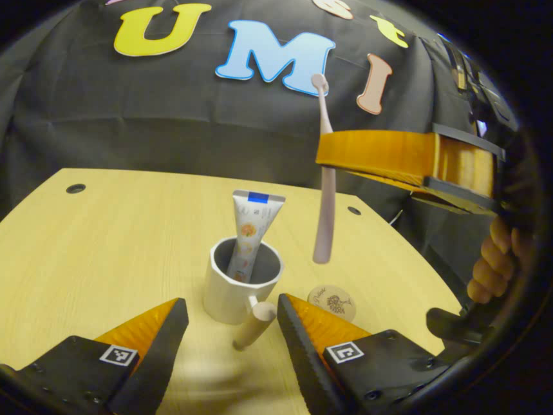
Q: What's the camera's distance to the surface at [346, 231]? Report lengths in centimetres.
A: 55.8
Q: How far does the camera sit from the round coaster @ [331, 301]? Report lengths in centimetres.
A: 30.6
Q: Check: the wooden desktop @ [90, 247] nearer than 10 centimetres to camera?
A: no
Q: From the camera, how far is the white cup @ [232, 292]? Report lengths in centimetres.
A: 17.5
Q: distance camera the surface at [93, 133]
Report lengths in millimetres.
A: 421
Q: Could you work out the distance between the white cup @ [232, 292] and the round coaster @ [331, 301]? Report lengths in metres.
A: 0.209
